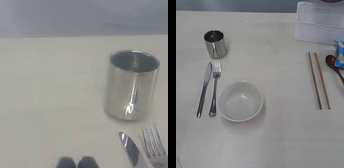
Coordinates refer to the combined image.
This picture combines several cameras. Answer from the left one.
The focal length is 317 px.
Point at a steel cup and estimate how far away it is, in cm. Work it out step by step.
Pixel: (132, 85)
Edges: (126, 121), (136, 51)
Apparent span = √((136 - 126)² + (121 - 51)²) = 71 px
Real span ≈ 10.0 cm
Depth = focal length × real span / apparent span = 317 × 10.0 / 71 = 44.6 cm
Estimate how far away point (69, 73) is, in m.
0.562
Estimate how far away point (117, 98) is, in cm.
43.2
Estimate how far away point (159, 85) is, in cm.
53.7
